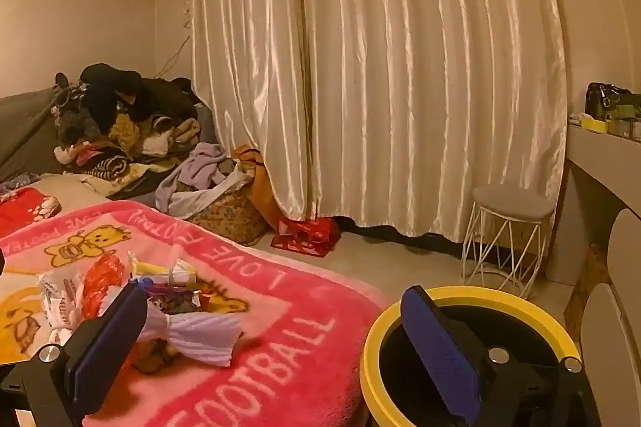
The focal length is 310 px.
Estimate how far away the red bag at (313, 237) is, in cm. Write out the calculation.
Actual span ~ 36.1 cm
Opposite edges: (273, 237), (340, 237)
Apparent span = 340 - 273 = 67 px
Depth = focal length * actual span / apparent span = 310 * 36.1 / 67 = 167.0 cm
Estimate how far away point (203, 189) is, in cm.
159.0
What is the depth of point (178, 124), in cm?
187.9
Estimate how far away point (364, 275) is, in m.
1.355
